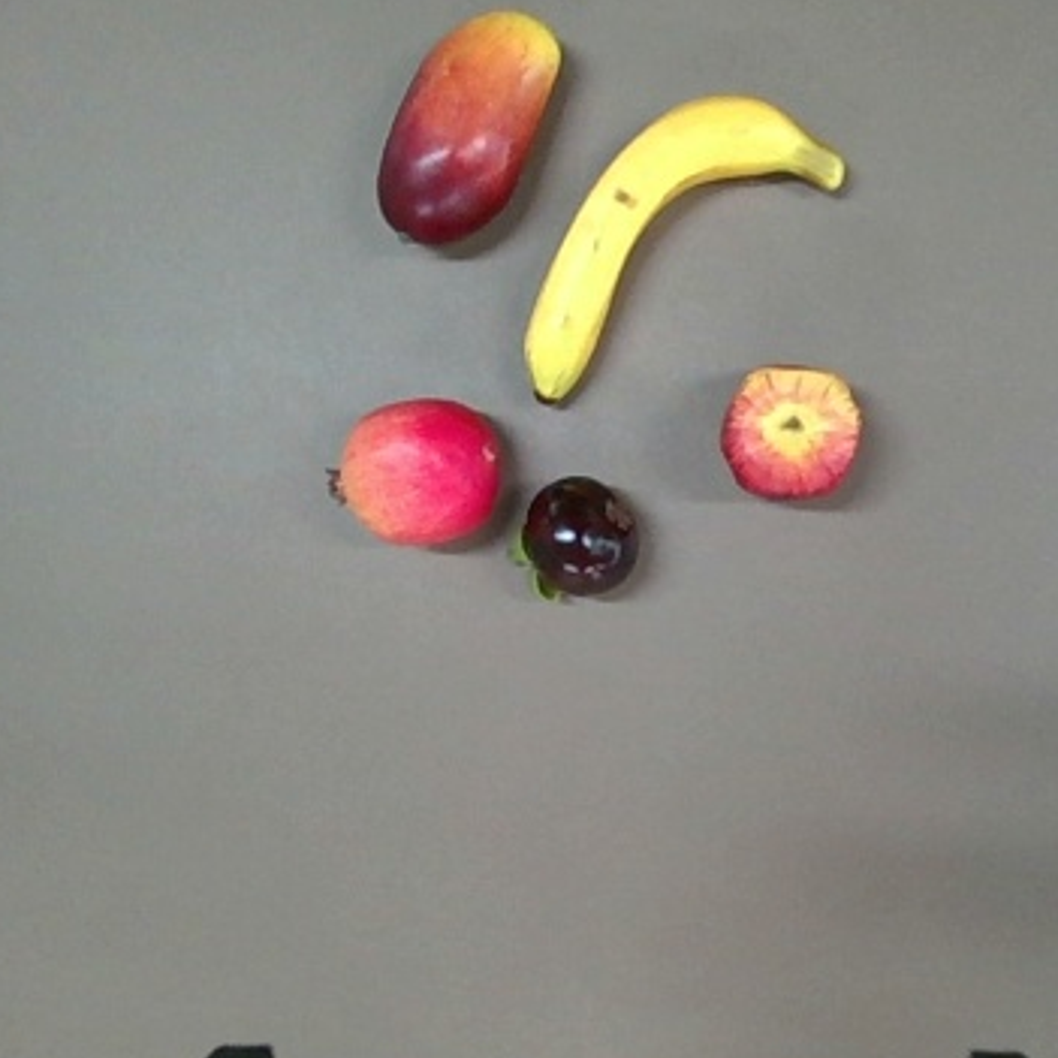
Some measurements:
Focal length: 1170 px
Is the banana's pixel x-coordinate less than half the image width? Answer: no
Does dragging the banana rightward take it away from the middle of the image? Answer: yes
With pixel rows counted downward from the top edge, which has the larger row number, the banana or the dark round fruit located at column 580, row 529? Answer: the dark round fruit
